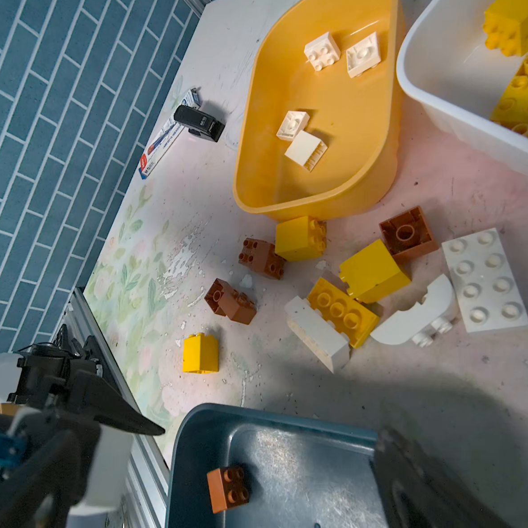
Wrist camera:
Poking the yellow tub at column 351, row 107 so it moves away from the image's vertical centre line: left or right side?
Left
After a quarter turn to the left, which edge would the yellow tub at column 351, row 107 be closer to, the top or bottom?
Top
